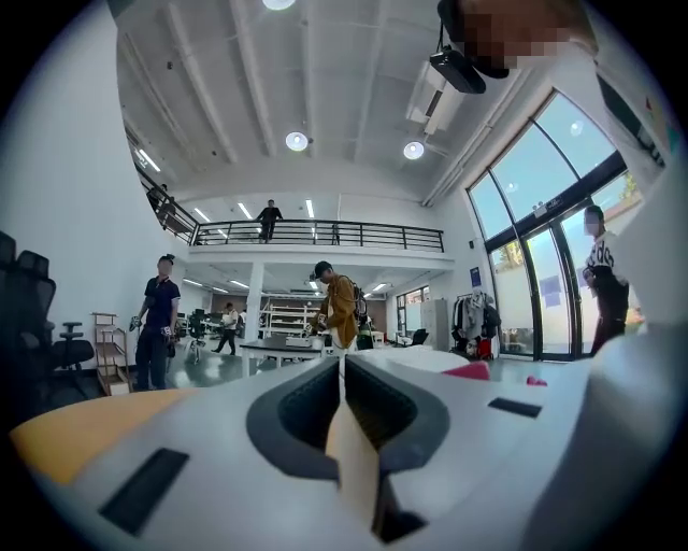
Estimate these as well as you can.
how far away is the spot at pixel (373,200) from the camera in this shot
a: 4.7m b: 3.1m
a

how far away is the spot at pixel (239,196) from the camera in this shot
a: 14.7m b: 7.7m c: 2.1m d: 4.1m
d

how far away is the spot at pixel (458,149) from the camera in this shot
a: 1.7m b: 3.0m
b

